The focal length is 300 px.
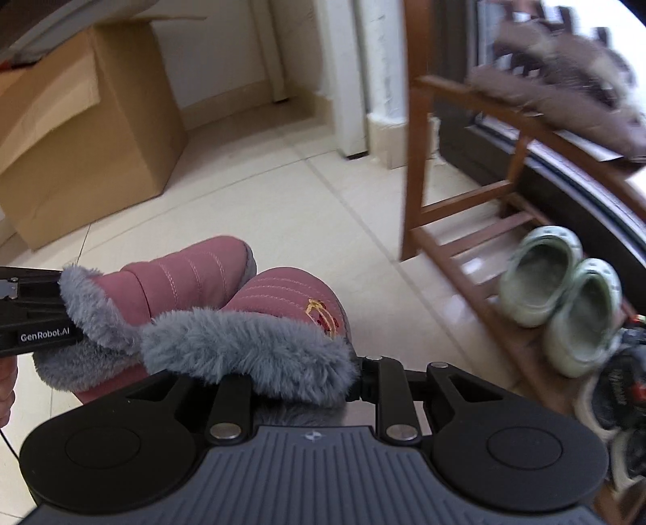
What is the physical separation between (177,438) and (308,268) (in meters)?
0.379

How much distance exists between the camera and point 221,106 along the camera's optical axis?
1.007 m

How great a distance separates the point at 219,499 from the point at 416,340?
0.320 m

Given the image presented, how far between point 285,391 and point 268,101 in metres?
1.216

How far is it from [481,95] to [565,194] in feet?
0.902

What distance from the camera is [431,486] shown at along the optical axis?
3.8 cm

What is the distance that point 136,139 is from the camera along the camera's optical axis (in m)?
0.561

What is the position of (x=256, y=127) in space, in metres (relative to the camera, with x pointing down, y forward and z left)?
(-0.453, 0.885, 0.186)

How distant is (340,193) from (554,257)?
38.4 centimetres

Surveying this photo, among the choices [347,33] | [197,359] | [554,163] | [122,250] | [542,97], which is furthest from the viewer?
[122,250]

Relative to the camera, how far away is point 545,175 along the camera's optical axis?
334 millimetres

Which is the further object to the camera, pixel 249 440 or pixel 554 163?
pixel 554 163

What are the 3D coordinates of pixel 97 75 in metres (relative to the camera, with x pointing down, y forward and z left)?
(-0.402, 0.404, 0.456)

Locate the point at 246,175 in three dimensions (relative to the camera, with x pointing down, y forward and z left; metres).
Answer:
(-0.211, 0.655, 0.155)

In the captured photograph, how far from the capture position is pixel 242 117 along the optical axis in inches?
39.19

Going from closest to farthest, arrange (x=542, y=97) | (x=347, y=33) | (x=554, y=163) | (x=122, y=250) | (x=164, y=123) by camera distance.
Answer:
(x=542, y=97)
(x=554, y=163)
(x=347, y=33)
(x=122, y=250)
(x=164, y=123)

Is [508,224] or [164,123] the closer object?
[508,224]

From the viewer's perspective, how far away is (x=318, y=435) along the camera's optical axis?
0.177ft

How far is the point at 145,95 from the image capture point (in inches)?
23.80

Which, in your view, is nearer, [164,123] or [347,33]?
[347,33]

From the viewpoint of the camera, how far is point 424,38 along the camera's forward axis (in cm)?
20.3

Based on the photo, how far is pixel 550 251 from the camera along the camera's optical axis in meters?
0.262

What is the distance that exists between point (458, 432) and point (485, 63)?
57.7 cm
